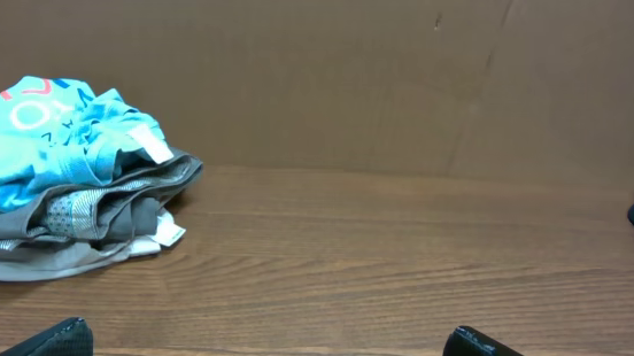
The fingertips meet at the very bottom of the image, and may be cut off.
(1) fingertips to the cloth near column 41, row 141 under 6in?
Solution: No
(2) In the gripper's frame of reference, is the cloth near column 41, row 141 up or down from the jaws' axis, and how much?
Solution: 1.0in down
